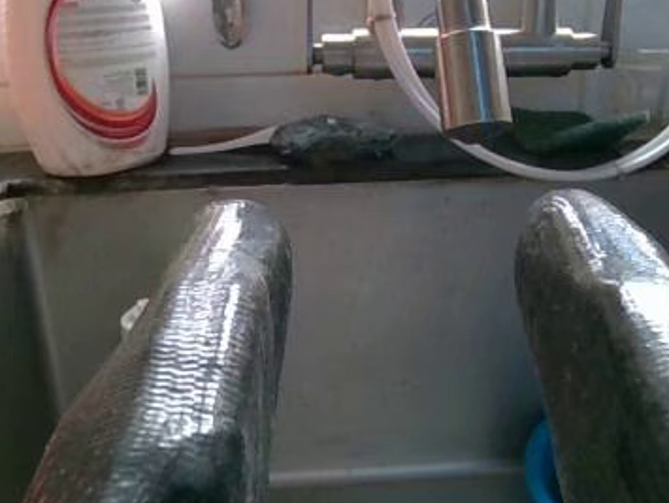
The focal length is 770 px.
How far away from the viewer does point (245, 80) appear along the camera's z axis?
0.49 metres

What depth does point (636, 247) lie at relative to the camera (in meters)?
0.08

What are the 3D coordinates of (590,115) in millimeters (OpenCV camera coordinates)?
(169, -90, 485)

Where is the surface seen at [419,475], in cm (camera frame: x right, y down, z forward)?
(5.8, 15.2, 52.1)

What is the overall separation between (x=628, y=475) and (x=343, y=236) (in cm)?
39.7

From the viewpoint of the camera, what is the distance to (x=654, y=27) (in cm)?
46.9

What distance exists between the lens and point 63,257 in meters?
0.45

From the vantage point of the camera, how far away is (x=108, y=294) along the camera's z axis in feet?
1.52

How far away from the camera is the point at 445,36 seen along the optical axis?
0.785 ft

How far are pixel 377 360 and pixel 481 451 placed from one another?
101 millimetres

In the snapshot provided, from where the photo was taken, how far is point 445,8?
9.47 inches

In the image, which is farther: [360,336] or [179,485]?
[360,336]

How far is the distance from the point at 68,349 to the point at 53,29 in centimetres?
19.5

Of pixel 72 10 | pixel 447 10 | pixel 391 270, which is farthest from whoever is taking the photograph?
pixel 391 270

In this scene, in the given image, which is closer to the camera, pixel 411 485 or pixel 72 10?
pixel 72 10

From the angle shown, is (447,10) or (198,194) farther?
(198,194)

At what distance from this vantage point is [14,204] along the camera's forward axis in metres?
0.43

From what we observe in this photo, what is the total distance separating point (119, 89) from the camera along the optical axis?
43.6 cm

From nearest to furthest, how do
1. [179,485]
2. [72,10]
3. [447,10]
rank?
[179,485] < [447,10] < [72,10]

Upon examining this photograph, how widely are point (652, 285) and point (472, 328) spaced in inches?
16.62

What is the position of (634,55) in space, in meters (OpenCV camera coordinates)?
(0.191, -0.125, 0.462)

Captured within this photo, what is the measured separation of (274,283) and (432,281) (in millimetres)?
395

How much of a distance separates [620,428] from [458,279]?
1.353 feet
